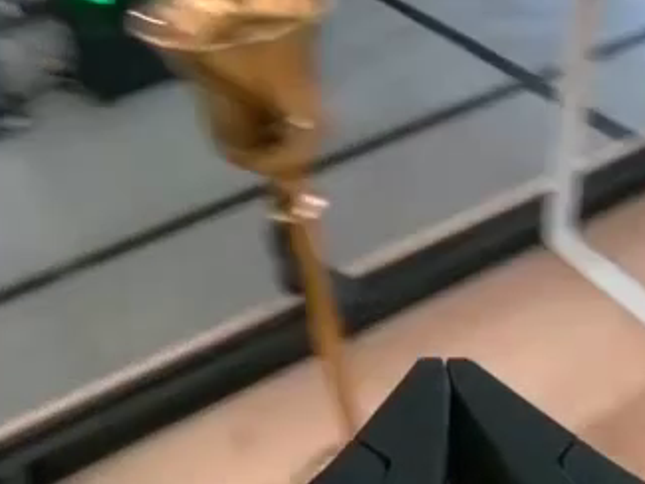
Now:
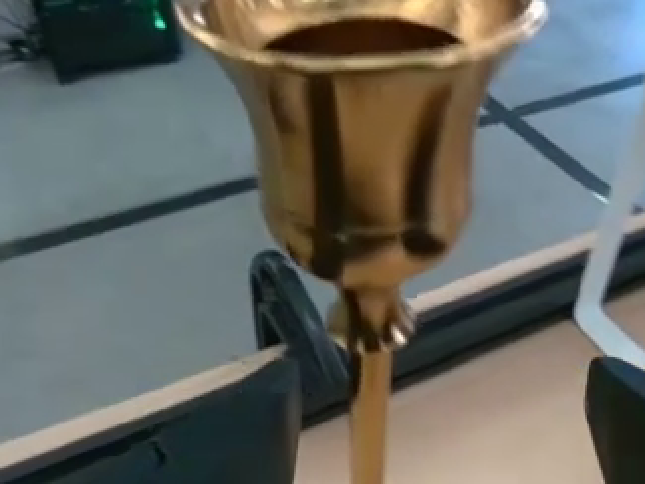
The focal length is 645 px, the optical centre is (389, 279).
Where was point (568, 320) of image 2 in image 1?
[538, 248]
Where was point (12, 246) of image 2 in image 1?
[77, 263]
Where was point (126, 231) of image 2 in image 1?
[177, 237]
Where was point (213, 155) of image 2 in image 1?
hidden
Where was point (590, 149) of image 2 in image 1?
[619, 104]
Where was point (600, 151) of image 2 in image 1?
[629, 105]
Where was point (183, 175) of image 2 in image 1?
[225, 179]
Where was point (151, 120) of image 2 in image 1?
[190, 130]
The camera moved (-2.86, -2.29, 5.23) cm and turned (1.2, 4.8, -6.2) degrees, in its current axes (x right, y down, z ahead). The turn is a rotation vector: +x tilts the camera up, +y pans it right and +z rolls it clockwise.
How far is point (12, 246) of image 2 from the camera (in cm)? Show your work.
In image 1: (77, 263)
Lens distortion: small
Without the rotation = (77, 263) rotated by (-1.2, -4.8, 6.2) degrees = (11, 238)
Shift in y = 238 - 246 = -8 px, too small to triangulate
Depth ~ 159.7 cm
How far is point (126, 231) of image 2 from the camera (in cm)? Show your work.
In image 1: (177, 237)
Lens distortion: small
Without the rotation = (177, 237) rotated by (-1.2, -4.8, 6.2) degrees = (121, 223)
Shift in y = 223 - 231 = -8 px, too small to triangulate
Depth ~ 165.7 cm
